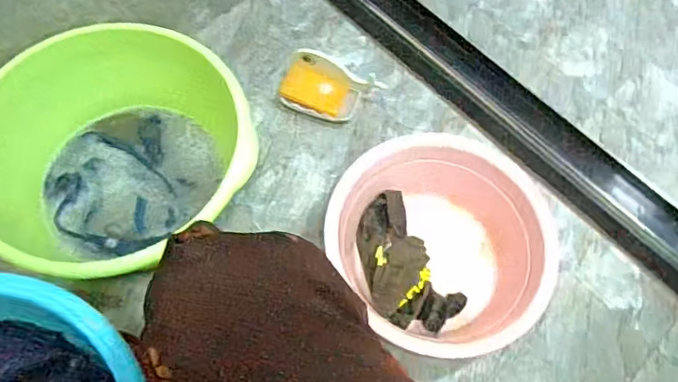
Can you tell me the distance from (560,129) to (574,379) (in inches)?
15.15

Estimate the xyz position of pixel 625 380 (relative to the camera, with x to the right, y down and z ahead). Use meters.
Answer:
(0.408, 0.270, 0.779)

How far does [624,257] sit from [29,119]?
927 mm

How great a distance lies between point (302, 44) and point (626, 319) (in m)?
0.697

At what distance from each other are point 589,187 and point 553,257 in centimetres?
21.1

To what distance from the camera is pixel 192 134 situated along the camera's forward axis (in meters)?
0.865

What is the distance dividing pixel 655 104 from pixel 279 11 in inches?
27.71

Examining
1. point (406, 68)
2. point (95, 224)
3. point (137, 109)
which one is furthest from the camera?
point (406, 68)

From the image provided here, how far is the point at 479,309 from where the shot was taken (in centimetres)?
78.8

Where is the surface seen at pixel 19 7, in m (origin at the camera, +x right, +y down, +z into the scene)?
(-0.453, -0.259, 0.774)

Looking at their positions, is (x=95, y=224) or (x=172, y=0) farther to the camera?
(x=172, y=0)

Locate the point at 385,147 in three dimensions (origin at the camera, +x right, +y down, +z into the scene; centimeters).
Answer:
(6.5, -6.1, 76.9)

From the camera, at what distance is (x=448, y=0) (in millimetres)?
1052

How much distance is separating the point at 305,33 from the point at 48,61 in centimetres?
42.8

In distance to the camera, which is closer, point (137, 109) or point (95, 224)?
point (95, 224)

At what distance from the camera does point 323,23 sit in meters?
1.013

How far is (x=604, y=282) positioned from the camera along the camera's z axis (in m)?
0.837

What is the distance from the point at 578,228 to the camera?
86.7 cm

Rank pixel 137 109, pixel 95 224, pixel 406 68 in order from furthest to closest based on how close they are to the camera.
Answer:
pixel 406 68, pixel 137 109, pixel 95 224

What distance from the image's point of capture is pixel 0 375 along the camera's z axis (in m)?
0.488

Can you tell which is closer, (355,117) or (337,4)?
(355,117)

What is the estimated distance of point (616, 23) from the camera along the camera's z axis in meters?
1.049

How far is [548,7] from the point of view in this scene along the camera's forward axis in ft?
3.486
